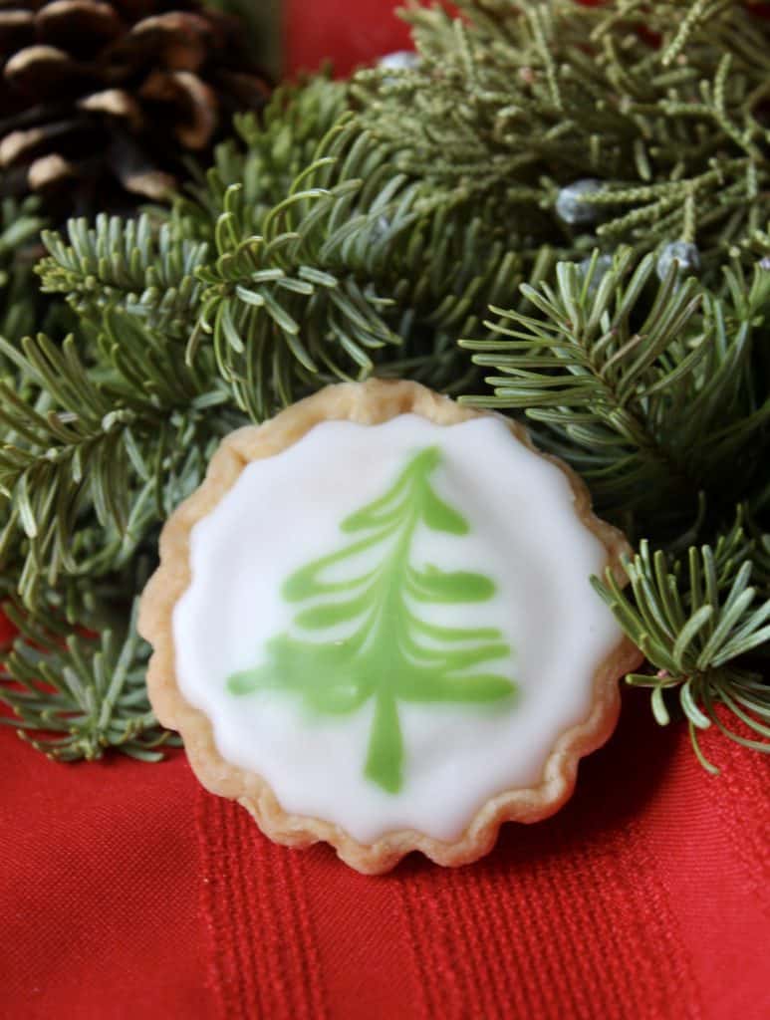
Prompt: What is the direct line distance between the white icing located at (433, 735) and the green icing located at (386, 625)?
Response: 1.7 cm

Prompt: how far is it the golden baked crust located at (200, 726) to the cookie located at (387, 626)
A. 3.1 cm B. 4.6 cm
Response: A.

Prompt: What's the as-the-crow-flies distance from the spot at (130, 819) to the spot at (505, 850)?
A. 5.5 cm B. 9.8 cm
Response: A.

